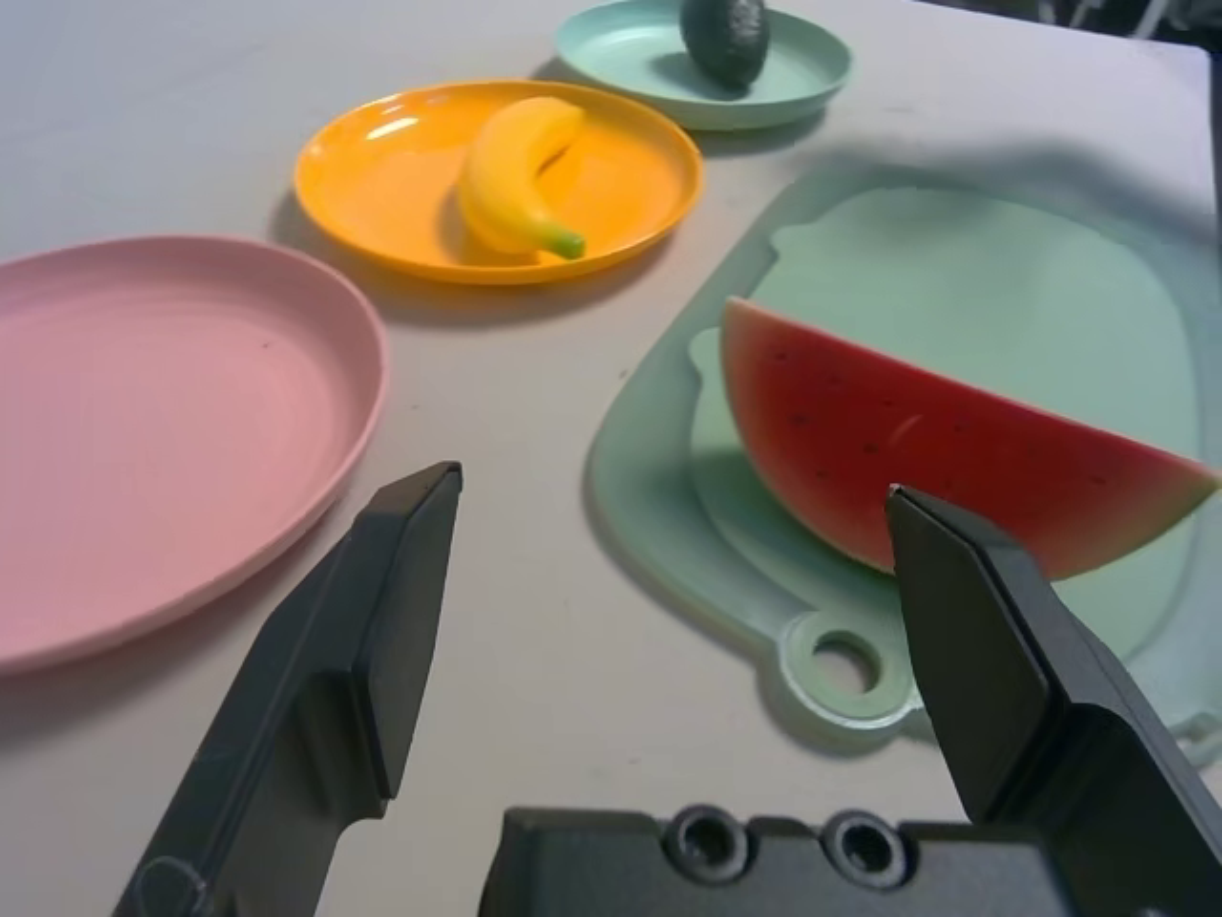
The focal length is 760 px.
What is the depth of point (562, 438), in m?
0.275
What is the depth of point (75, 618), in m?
0.210
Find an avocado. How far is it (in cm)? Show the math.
Pixel: (726, 37)
Edge pixels: (686, 46), (768, 46)
Size in the image = 768 - 686 = 82 px
Actual size ≈ 5.5 cm
Depth = focal length × actual size / size in the image = 760 × 5.5 / 82 = 51.0 cm
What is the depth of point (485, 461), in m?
0.265
